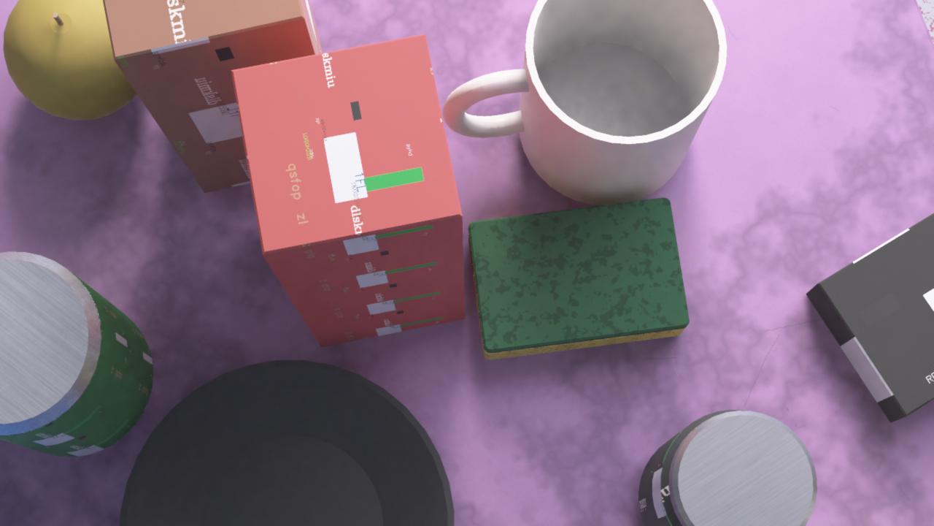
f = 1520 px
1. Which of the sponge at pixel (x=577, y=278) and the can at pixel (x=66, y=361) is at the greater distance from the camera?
The sponge.
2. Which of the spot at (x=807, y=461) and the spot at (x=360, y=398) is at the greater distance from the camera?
The spot at (x=360, y=398).
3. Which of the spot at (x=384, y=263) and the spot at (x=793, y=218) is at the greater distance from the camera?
The spot at (x=793, y=218).
